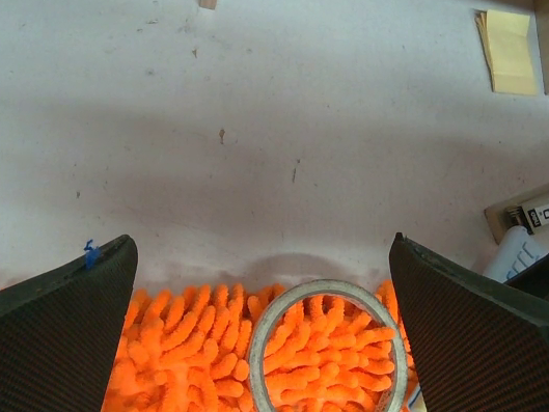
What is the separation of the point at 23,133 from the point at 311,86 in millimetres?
194

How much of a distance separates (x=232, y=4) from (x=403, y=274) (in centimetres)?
24.6

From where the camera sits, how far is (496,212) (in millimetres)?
320

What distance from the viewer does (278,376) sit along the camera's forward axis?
0.217m

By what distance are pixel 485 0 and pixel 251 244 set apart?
327 mm

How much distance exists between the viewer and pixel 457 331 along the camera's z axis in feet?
0.323

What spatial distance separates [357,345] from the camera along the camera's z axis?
0.231 meters

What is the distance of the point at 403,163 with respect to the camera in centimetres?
31.3

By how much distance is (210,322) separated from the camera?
0.214 m

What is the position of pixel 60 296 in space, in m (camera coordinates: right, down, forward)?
(-0.050, 0.021, 0.094)

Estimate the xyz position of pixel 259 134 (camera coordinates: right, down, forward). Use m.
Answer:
(-0.010, -0.050, 0.282)

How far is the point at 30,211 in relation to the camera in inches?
9.01

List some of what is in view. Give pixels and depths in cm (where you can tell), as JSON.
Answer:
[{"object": "duster", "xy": [184, 362], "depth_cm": 20.9}, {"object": "tape ring", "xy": [327, 287]}, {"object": "desk", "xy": [298, 103], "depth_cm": 29.6}]

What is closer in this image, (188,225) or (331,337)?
(331,337)

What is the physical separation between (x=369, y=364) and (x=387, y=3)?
28.7 cm

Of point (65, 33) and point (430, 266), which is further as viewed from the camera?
point (65, 33)

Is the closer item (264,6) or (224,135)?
(224,135)

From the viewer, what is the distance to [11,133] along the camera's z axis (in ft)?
0.766
